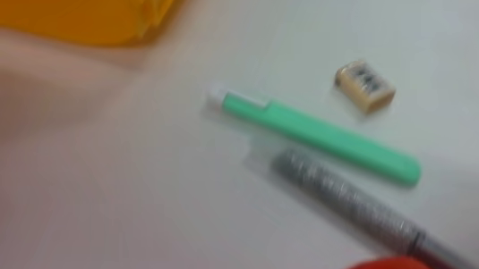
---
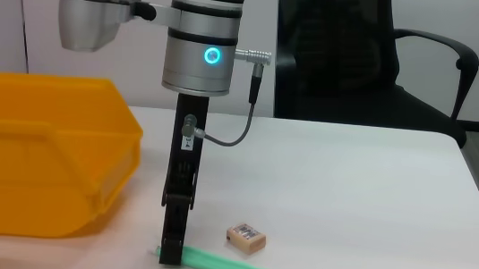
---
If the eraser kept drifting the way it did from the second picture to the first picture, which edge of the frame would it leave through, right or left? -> Right.
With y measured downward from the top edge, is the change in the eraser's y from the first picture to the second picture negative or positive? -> Positive.
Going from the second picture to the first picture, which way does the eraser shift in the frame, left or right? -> Right.
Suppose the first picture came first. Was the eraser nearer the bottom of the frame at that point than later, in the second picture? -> No.
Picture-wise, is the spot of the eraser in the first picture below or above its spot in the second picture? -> Above.
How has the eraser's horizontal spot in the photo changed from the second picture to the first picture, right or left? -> Right.
